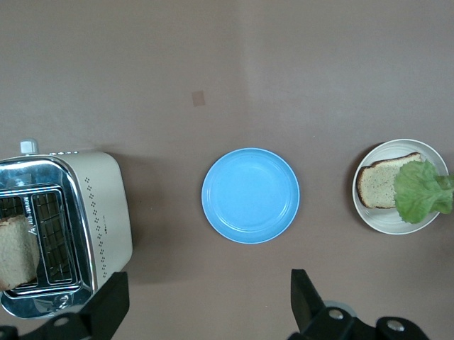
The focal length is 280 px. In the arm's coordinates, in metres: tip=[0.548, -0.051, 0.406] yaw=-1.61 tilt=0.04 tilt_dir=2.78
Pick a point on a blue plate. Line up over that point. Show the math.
Blue plate: pixel (250, 189)
Going straight down, the gripper lands at: (227, 178)
Gap right in the picture ≈ 0.047 m
Gap up in the picture ≈ -0.024 m
Picture right, in the arm's axes = (cos(yaw), sin(yaw)) = (cos(-1.61), sin(-1.61)) = (-0.039, -0.999)
Picture up, in the arm's axes = (-sin(yaw), cos(yaw)) = (0.999, -0.039)
Move = gap right × picture right + gap up × picture up = 0.047 × (-0.039, -0.999) + (-0.024) × (0.999, -0.039) = (-0.026, -0.046) m
Target = tip + move = (0.548, -0.051) + (-0.026, -0.046) = (0.522, -0.097) m
Distance to move = √((-0.026)² + (-0.046)²) = 0.053 m
Lined up to begin with (within 0.02 m)? 0.053 ≥ 0.02, so no
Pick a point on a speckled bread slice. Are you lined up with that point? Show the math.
Speckled bread slice: pixel (19, 251)
Going straight down, the gripper lands at: (227, 178)
Gap right in the picture ≈ -0.305 m
Gap up in the picture ≈ -0.079 m
Picture right, in the arm's axes = (cos(yaw), sin(yaw)) = (cos(-1.61), sin(-1.61)) = (-0.039, -0.999)
Picture up, in the arm's axes = (-sin(yaw), cos(yaw)) = (0.999, -0.039)
Move = gap right × picture right + gap up × picture up = -0.305 × (-0.039, -0.999) + (-0.079) × (0.999, -0.039) = (-0.067, 0.308) m
Target = tip + move = (0.548, -0.051) + (-0.067, 0.308) = (0.481, 0.257) m
Distance to move = √((-0.067)² + 0.308²) = 0.315 m
Lined up (within 0.02 m)? 0.315 ≥ 0.02, so no
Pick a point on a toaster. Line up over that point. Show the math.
Toaster: pixel (69, 196)
Going straight down, the gripper lands at: (227, 178)
Gap right in the picture ≈ -0.225 m
Gap up in the picture ≈ 0.001 m
Picture right, in the arm's axes = (cos(yaw), sin(yaw)) = (cos(-1.61), sin(-1.61)) = (-0.039, -0.999)
Picture up, in the arm's axes = (-sin(yaw), cos(yaw)) = (0.999, -0.039)
Move = gap right × picture right + gap up × picture up = -0.225 × (-0.039, -0.999) + 0.001 × (0.999, -0.039) = (0.010, 0.225) m
Target = tip + move = (0.548, -0.051) + (0.010, 0.225) = (0.558, 0.174) m
Distance to move = √(0.010² + 0.225²) = 0.225 m
Lined up to begin with (within 0.02 m)? 0.225 ≥ 0.02, so no
